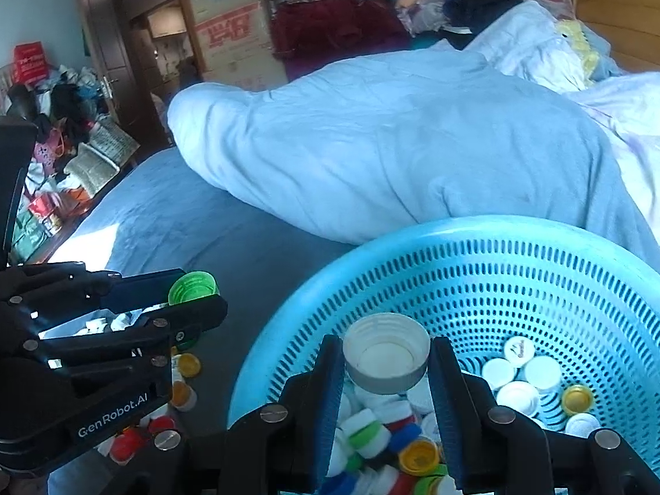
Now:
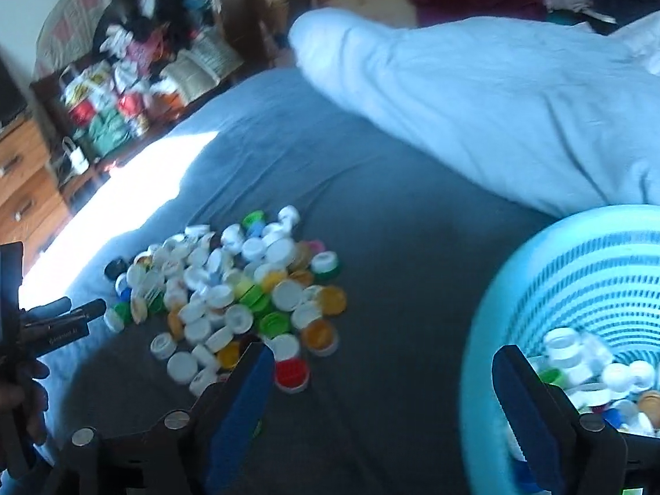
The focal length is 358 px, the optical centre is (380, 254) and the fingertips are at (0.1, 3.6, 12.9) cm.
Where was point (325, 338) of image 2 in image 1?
[183, 396]
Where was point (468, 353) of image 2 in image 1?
[238, 381]
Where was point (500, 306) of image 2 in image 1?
[276, 345]
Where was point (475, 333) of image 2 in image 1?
[251, 369]
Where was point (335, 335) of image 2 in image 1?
[192, 393]
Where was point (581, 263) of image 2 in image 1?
[377, 289]
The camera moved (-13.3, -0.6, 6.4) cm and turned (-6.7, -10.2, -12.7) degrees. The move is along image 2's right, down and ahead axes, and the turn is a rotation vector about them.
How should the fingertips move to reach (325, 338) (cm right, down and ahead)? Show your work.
Match in image 1: (183, 396)
Lens distortion: too large to triangulate
Estimated depth ≈ 33.0 cm
Right of the camera ≈ -5.2 cm
Down from the camera ≈ 7.9 cm
Offset = (right, down, depth) − fingertips = (-5.2, 7.9, 33.0) − (0.1, 3.6, 12.9) = (-5.3, 4.3, 20.1) cm
If I closed now, would that point be between the fingertips? no
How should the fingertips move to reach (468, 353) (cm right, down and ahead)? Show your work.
Match in image 1: (238, 381)
Lens distortion: too large to triangulate
Estimated depth ≈ 20.6 cm
Right of the camera ≈ 5.4 cm
Down from the camera ≈ 6.0 cm
Offset = (right, down, depth) − fingertips = (5.4, 6.0, 20.6) − (0.1, 3.6, 12.9) = (5.3, 2.4, 7.7) cm
If I closed now, would that point be between the fingertips? no
